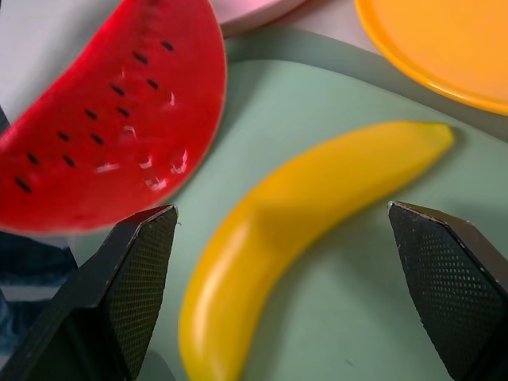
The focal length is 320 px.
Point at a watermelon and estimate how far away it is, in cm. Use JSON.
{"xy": [113, 138], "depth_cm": 15.7}
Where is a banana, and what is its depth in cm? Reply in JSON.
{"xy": [353, 170], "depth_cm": 13.3}
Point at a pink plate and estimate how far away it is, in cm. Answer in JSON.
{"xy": [239, 16], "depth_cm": 20.3}
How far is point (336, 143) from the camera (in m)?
0.14
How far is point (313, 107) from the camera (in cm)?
17.2
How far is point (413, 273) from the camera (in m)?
0.09
